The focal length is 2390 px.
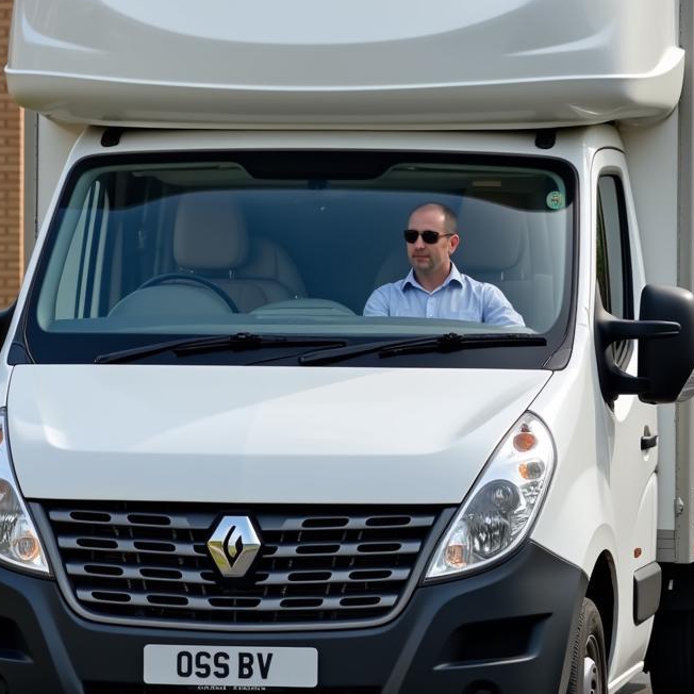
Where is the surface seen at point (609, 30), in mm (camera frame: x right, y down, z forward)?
(808, -976, 7336)

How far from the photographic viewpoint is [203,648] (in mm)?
6479

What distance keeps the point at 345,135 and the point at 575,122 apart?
2.37ft

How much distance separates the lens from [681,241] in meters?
7.93

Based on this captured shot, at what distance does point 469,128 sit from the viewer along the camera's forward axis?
24.5 feet

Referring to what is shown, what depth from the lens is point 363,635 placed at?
643 centimetres

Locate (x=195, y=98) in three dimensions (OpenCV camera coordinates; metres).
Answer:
(-0.47, -0.77, 7.43)

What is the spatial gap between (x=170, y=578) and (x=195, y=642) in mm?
185

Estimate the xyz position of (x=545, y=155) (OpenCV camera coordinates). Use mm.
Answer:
(620, -597, 7455)

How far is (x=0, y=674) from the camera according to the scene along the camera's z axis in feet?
21.8

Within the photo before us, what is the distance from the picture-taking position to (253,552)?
254 inches

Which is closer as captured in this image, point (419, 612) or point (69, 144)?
point (419, 612)

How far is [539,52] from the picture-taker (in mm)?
7271

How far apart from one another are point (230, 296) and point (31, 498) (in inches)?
42.5

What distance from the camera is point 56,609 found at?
654 cm

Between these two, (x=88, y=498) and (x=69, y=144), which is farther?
(x=69, y=144)

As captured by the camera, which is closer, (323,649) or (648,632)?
(323,649)

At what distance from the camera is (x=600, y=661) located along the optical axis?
23.3ft

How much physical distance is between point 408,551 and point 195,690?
0.69 meters

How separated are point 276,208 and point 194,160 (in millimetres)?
340

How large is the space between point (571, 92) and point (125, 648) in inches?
85.8
